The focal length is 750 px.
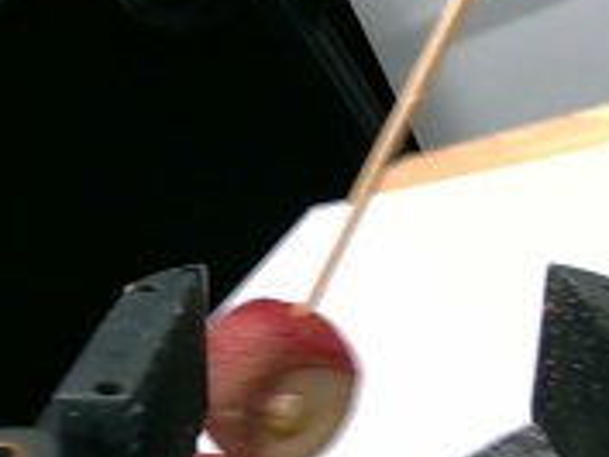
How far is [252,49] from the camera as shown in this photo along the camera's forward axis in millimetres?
1510

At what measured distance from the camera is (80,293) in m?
1.25

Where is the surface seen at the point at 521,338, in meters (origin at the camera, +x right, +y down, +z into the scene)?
(0.094, 0.048, 0.319)

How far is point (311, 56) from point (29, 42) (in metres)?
0.52

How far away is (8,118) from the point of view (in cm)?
120.3

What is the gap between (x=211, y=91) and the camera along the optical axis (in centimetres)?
145.0

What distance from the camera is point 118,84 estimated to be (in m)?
1.33

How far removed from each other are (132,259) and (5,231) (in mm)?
222

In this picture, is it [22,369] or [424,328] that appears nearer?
[424,328]

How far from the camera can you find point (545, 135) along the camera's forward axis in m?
0.51

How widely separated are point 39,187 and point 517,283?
3.361 feet

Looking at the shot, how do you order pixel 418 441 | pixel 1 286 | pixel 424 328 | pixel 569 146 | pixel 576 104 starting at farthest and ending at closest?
pixel 576 104 → pixel 1 286 → pixel 569 146 → pixel 424 328 → pixel 418 441

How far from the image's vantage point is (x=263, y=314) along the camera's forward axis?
12.9 cm

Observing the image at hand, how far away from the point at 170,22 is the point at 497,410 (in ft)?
4.07

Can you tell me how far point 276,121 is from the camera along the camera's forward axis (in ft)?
5.03

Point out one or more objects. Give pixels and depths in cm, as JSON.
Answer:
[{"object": "top fruit", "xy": [276, 383], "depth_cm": 12.5}]

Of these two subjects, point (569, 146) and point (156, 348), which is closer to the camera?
point (156, 348)

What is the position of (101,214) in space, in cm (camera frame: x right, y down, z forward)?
(-34.7, -2.2, 129.1)
